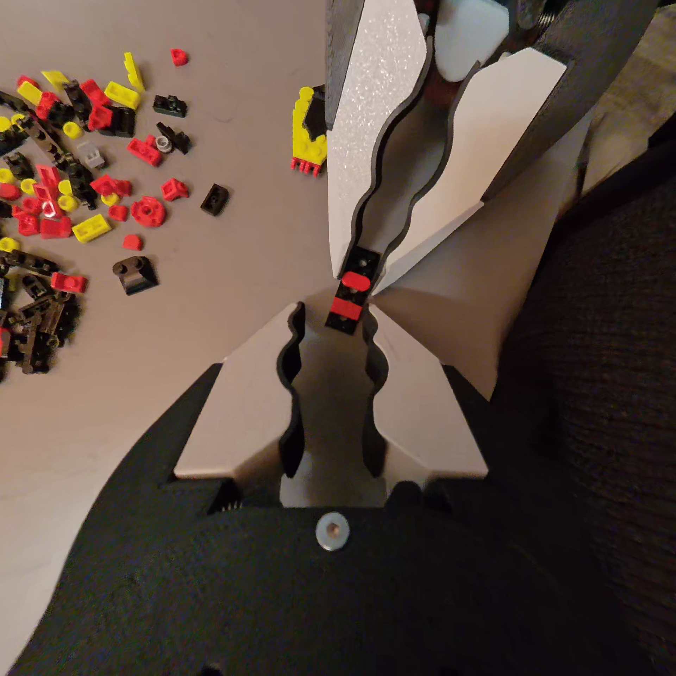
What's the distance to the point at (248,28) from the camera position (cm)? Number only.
17.0
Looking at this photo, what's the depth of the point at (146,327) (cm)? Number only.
15.0
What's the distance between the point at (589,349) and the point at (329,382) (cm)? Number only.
11.7
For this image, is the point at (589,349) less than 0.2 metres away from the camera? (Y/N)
Y.
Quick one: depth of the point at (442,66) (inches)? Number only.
4.5
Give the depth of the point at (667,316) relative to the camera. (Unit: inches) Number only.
4.0
